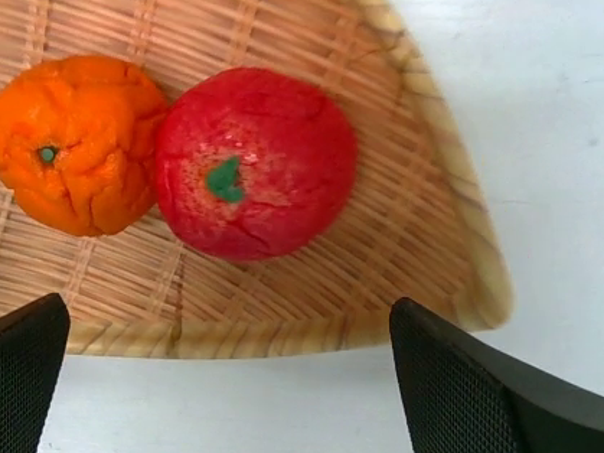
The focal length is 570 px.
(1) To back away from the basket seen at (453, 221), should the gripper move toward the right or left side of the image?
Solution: Left.
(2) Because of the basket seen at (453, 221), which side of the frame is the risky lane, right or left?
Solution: Right.
